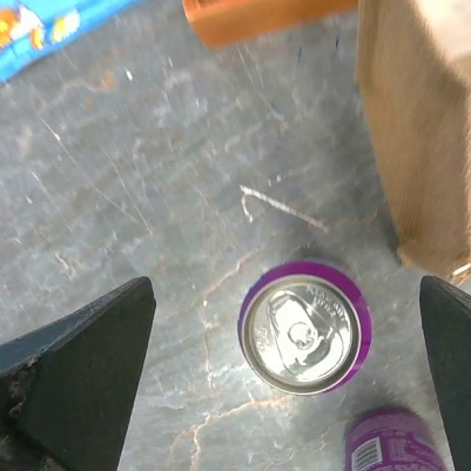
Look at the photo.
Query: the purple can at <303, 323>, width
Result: about 6.0 cm
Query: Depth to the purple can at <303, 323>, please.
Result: about 20.5 cm
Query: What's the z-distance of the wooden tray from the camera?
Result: about 28.6 cm
